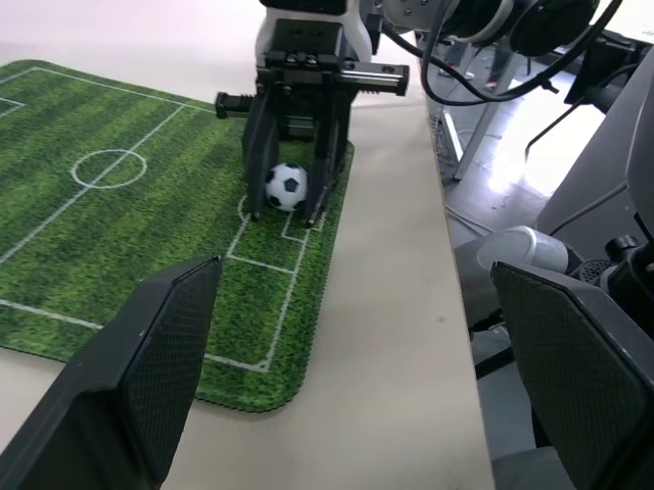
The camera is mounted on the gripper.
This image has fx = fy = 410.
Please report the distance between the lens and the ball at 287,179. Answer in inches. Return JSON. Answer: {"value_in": 7.4}
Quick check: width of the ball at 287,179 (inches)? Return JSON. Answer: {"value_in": 0.8}
